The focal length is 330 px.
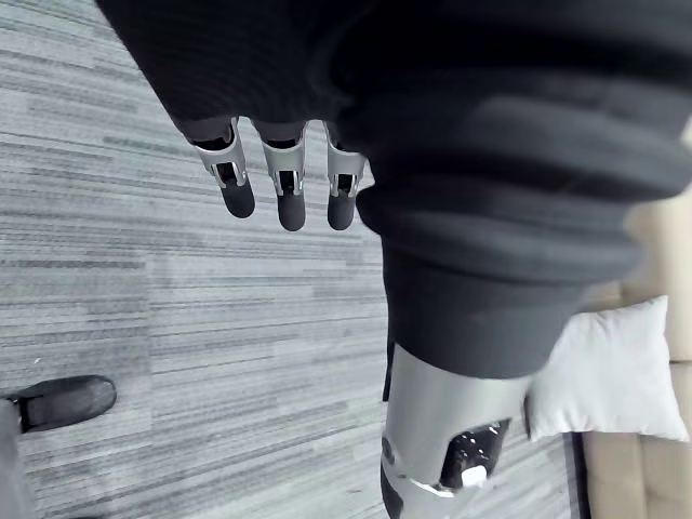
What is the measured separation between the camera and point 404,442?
93 millimetres

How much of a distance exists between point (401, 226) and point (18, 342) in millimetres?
633

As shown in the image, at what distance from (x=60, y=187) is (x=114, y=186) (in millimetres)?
68

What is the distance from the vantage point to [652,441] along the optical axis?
1.064 meters

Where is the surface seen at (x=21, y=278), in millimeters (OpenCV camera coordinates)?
(-476, 13, 467)

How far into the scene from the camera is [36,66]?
0.497 m

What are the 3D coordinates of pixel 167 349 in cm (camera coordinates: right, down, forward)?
(-31.2, 13.4, 54.8)

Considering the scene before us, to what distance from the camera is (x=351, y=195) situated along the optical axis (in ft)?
0.536

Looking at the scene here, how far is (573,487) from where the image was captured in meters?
1.247

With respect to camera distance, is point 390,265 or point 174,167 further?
point 174,167

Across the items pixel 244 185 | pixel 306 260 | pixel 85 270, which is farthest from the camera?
pixel 306 260

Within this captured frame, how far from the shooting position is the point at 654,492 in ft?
3.500

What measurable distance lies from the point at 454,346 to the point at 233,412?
0.619 meters

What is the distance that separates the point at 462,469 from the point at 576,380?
1.225 metres

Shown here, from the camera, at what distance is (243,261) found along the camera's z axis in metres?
0.624

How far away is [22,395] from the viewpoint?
0.455 m

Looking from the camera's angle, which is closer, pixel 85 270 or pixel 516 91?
pixel 516 91

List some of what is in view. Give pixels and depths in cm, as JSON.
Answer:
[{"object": "white cushion", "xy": [611, 371], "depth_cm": 102.1}]
